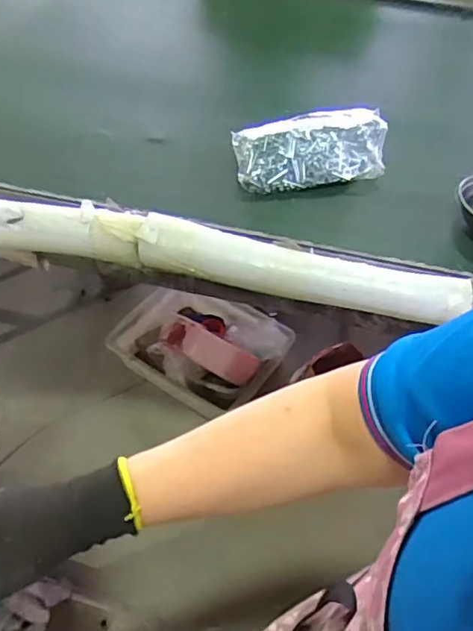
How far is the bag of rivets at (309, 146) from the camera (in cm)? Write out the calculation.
Opposite edges: (235, 160), (386, 136)
Physical span ≈ 26.9 cm
Span in pixels = √((386 − 235)² + (160 − 136)²) = 153 px
Focal length ≈ 550 px
Depth = focal length × physical span ÷ span in pixels = 550 × 26.9 ÷ 153 = 96.7 cm
